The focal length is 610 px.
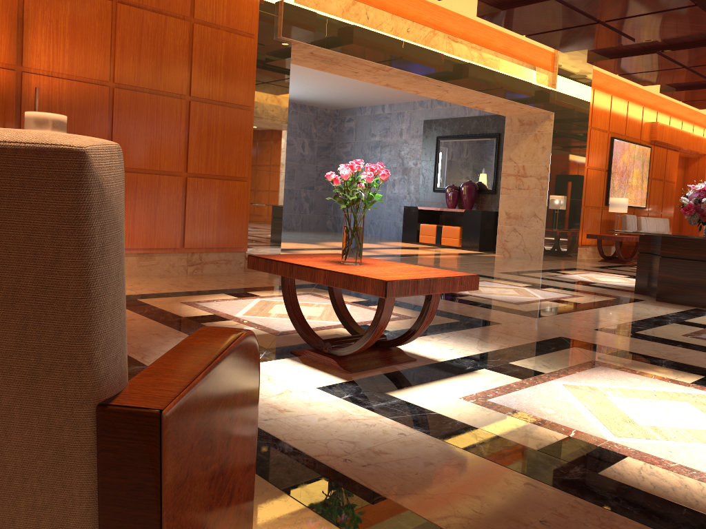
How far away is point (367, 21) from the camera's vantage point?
8045 mm

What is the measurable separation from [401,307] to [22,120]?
370 centimetres

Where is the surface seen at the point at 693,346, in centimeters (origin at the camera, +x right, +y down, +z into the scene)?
(244, 76, 436)

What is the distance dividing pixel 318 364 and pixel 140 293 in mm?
2516

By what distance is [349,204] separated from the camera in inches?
133

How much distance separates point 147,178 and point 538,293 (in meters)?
4.33

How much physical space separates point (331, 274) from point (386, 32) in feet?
19.7

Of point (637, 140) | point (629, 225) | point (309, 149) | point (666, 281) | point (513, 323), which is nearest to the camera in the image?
point (513, 323)

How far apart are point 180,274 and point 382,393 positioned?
13.8ft

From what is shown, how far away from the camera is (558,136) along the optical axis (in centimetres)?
1136

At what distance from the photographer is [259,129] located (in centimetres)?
705

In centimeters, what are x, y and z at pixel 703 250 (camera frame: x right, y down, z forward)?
(364, 11, 634)

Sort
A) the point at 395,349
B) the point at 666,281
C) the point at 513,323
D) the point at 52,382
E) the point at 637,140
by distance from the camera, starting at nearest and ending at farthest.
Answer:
the point at 52,382
the point at 395,349
the point at 513,323
the point at 666,281
the point at 637,140

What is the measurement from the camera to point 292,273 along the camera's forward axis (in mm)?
3340

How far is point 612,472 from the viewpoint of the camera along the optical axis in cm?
213

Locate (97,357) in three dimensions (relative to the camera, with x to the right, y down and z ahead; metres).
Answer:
(-0.37, 0.17, 0.89)

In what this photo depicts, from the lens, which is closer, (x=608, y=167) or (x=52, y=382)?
(x=52, y=382)

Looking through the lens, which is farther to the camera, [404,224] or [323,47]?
[404,224]

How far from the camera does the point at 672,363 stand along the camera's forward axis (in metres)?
3.82

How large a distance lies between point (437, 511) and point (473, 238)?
1132cm

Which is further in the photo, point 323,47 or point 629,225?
point 629,225

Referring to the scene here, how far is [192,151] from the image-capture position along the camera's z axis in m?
6.46

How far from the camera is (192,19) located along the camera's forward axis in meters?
6.35
